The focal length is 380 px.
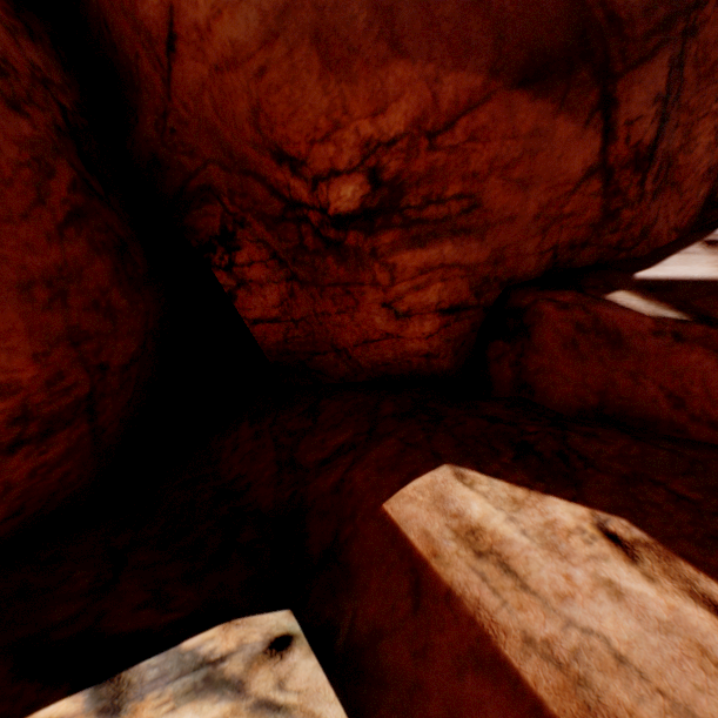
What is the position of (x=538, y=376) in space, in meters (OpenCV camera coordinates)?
(2.63, 0.26, 5.54)

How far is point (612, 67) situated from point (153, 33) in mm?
5795

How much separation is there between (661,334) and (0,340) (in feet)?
23.7

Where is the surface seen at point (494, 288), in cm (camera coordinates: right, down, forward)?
(222, -116, 619)

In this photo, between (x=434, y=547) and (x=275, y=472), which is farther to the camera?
(x=275, y=472)

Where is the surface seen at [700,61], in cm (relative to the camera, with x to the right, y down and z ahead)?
(453, -394, 502)

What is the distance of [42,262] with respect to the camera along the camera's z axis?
12.5ft

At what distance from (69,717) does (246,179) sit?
6005 millimetres

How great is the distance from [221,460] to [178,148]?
4947mm

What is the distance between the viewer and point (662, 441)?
4495 mm

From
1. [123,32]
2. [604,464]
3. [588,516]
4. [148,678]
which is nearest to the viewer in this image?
[148,678]

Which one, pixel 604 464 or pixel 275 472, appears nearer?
pixel 604 464

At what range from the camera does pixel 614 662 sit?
290cm

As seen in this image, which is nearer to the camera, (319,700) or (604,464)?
(319,700)

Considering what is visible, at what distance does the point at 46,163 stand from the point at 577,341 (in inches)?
261

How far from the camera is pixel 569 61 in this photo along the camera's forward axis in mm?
4432

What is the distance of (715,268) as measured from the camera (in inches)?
207

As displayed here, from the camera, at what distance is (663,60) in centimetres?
468

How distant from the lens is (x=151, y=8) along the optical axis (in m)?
4.65

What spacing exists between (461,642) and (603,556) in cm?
153

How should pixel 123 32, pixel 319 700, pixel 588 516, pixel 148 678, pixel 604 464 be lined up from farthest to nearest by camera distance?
pixel 123 32 → pixel 604 464 → pixel 588 516 → pixel 319 700 → pixel 148 678

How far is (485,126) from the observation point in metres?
4.54

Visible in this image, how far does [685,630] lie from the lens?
2.98m
